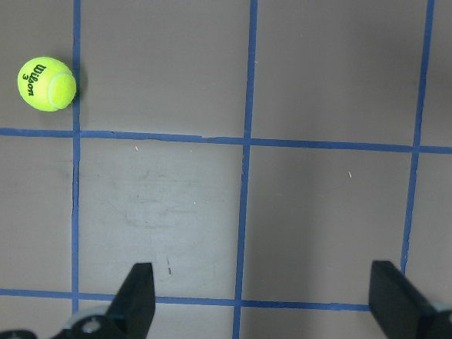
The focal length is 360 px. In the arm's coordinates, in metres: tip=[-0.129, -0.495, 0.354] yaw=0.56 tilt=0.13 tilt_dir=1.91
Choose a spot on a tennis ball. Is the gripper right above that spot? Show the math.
Tennis ball: at (47, 86)
Going straight down, the gripper lands at: (242, 190)
Error right in the image ≈ -0.239 m
Error up in the image ≈ 0.138 m
Image right, in the arm's axes = (cos(yaw), sin(yaw)) = (cos(0.56), sin(0.56)) = (0.847, 0.531)
Image up, in the arm's axes = (-sin(yaw), cos(yaw)) = (-0.531, 0.847)
Move = error right × image right + error up × image up = -0.239 × (0.847, 0.531) + 0.138 × (-0.531, 0.847) = (-0.276, -0.010) m
New position = tip + move = (-0.129, -0.495) + (-0.276, -0.010) = (-0.405, -0.505) m
Distance to move = √((-0.276)² + (-0.010)²) = 0.276 m
Lined up (within 0.02 m)? 0.276 ≥ 0.02, so no
